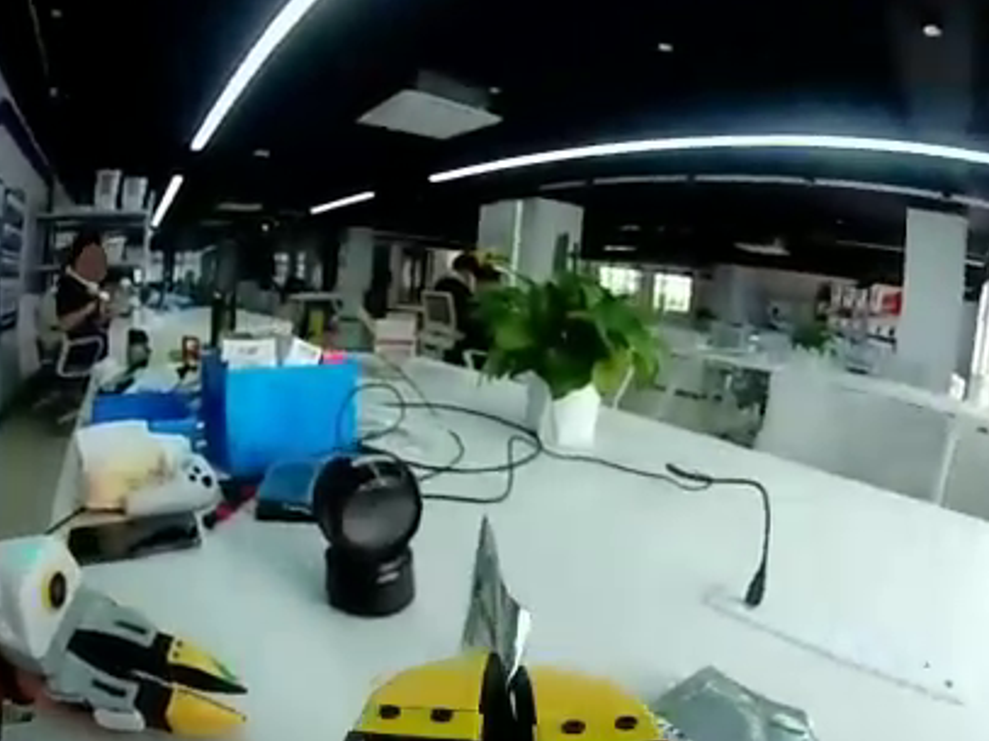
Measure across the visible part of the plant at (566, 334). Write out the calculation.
Actual size ≈ 26.9 cm
Edges: (491, 342), (646, 327)
Apparent size = √((646 − 491)² + (342 − 327)²) = 156 px
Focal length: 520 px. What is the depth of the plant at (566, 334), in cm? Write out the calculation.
Distance = focal length × actual size ÷ apparent size = 520 × 26.9 ÷ 156 = 89.7 cm
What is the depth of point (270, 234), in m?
5.262
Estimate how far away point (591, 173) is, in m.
4.777
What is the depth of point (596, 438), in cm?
101.2
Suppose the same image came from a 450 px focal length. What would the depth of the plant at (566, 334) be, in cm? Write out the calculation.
Distance = focal length × actual size ÷ apparent size = 450 × 26.9 ÷ 156 = 77.6 cm
